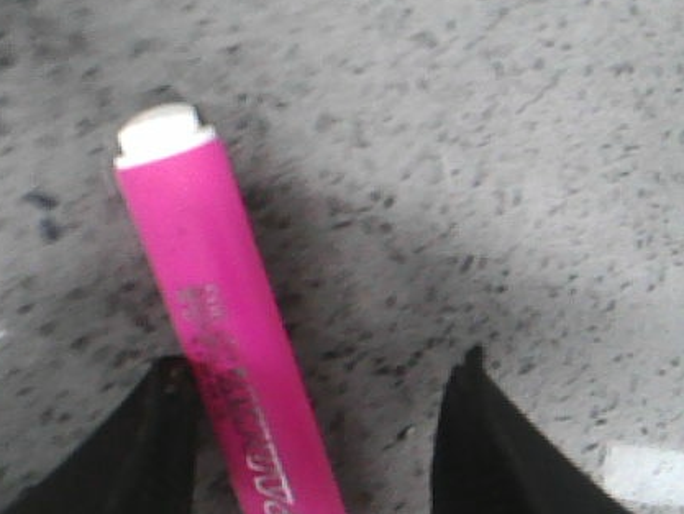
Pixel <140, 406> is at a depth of 9.7 centimeters.
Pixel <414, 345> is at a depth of 14.5 centimeters.
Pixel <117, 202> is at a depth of 12.0 centimeters.
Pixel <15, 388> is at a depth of 11.8 centimeters.
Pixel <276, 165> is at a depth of 12.9 centimeters.
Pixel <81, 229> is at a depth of 11.8 centimeters.
